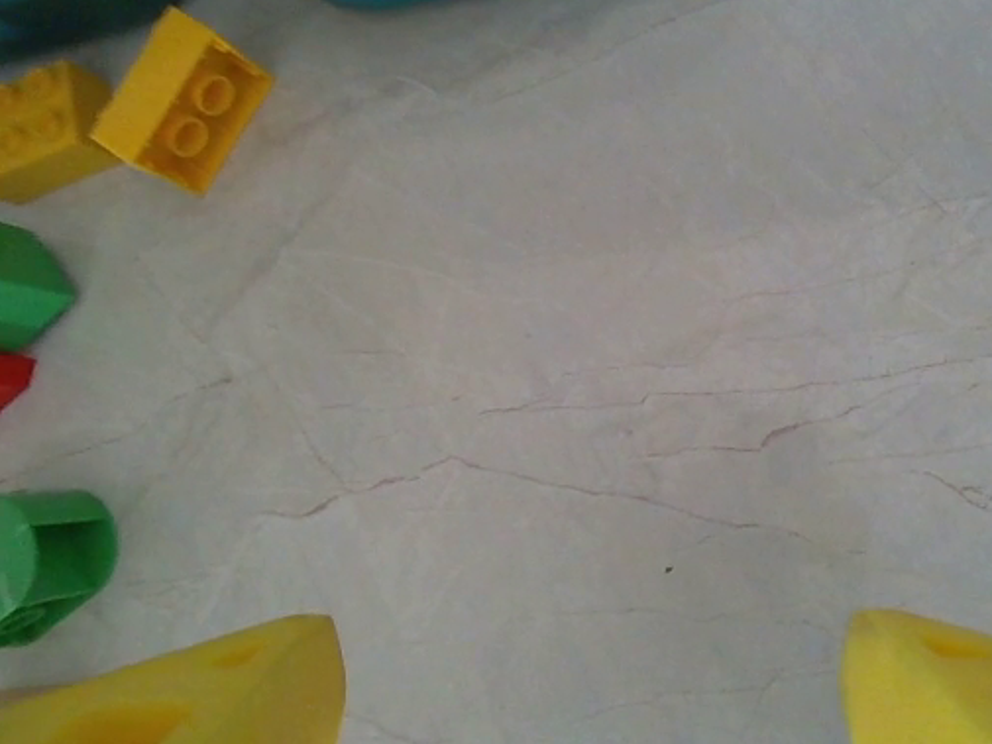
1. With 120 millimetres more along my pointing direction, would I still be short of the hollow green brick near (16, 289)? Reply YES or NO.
YES.
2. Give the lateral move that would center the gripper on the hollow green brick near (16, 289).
It comes to 181 millimetres left.
